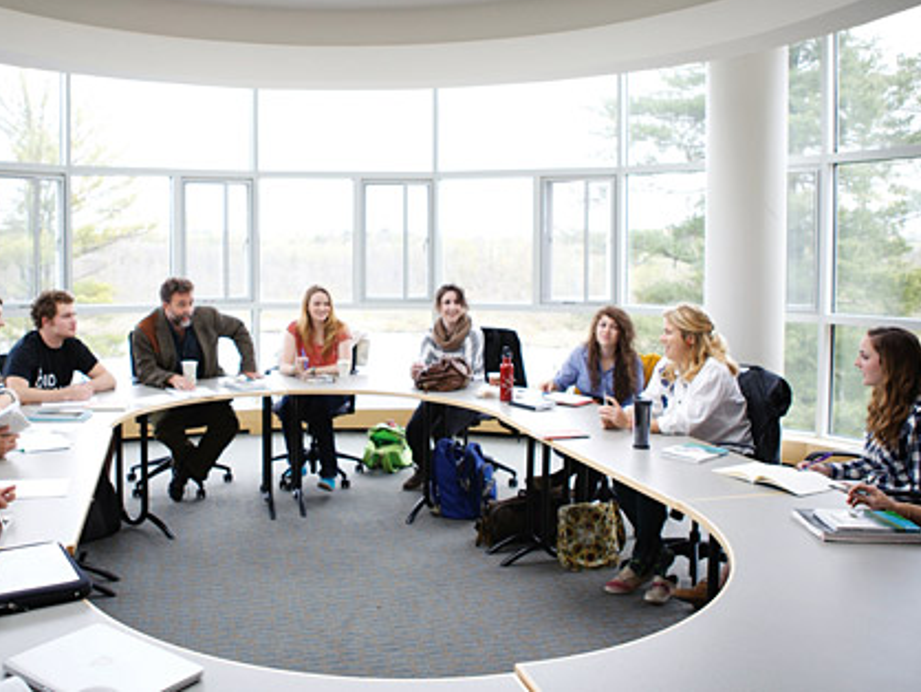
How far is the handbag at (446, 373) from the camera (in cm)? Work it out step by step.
Opposite edges: (414, 378), (471, 374)
True span ≈ 33.7 cm
Apparent span = √((471 − 414)² + (378 − 374)²) = 57 px
Focal length ≈ 810 px
Distance = focal length × true span / apparent span = 810 × 33.7 / 57 = 478.9 cm
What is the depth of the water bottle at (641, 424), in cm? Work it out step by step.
Opposite edges: (642, 398), (640, 449)
True span ≈ 21.3 cm
Apparent span = √((642 − 640)² + (449 − 398)²) = 51 px
Distance = focal length × true span / apparent span = 810 × 21.3 / 51 = 338.3 cm
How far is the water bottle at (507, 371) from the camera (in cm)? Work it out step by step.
Opposite edges: (507, 346), (506, 403)
True span ≈ 31.1 cm
Apparent span = √((507 − 506)² + (403 − 346)²) = 57 px
Distance = focal length × true span / apparent span = 810 × 31.1 / 57 = 441.9 cm
